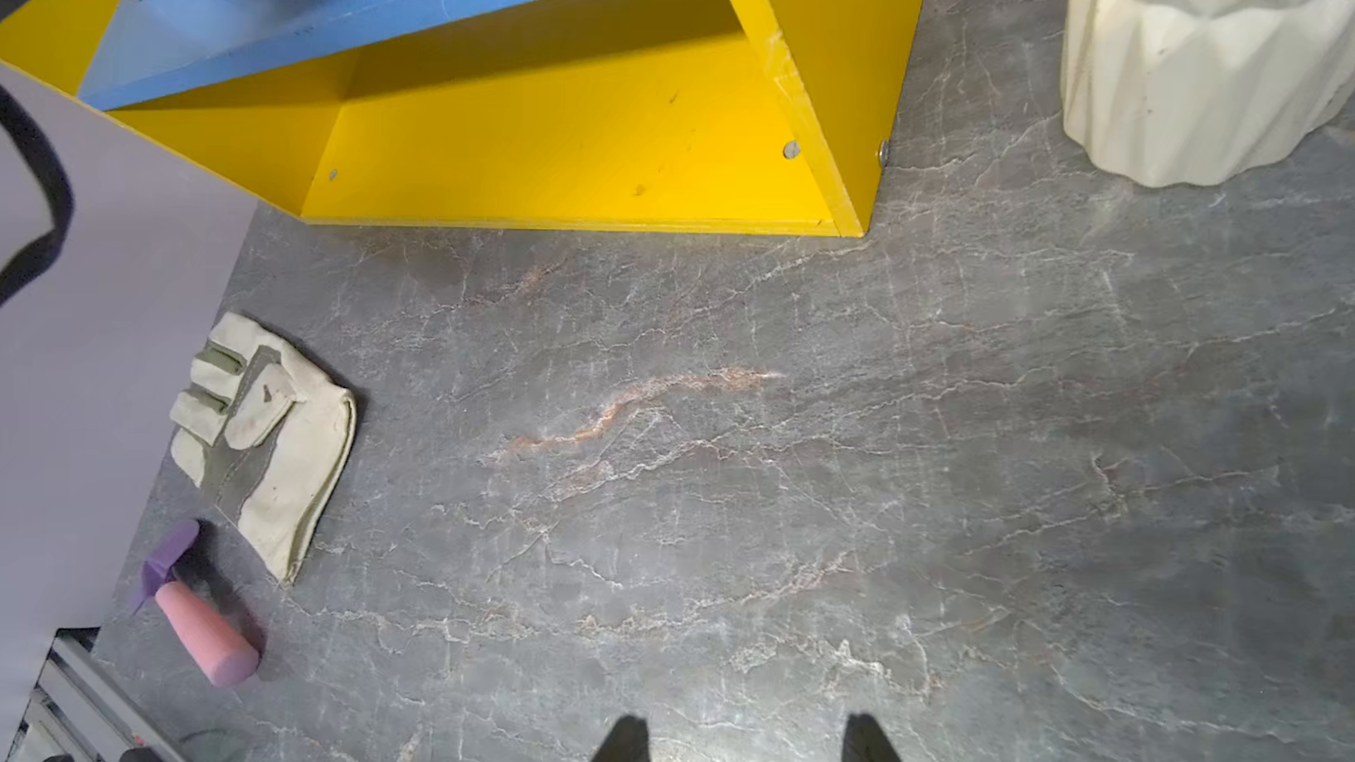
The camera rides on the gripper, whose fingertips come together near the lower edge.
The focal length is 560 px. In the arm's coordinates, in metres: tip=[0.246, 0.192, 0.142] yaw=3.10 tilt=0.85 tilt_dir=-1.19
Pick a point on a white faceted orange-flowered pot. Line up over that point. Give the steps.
White faceted orange-flowered pot: pixel (1219, 48)
Going straight down, the gripper lands at: (890, 680)
Offset right in the image ≈ 0.113 m
Offset up in the image ≈ 0.165 m
Image right, in the arm's axes = (cos(yaw), sin(yaw)) = (cos(3.10), sin(3.10)) = (-0.999, 0.042)
Image up, in the arm's axes = (-sin(yaw), cos(yaw)) = (-0.042, -0.999)
Move = offset right × image right + offset up × image up = 0.113 × (-0.999, 0.042) + 0.165 × (-0.042, -0.999) = (-0.120, -0.160) m
Goal = tip + move = (0.246, 0.192) + (-0.120, -0.160) = (0.126, 0.032) m
Distance to move = √((-0.120)² + (-0.160)²) = 0.200 m
Already lined up (within 0.02 m)? 0.200 ≥ 0.02, so no
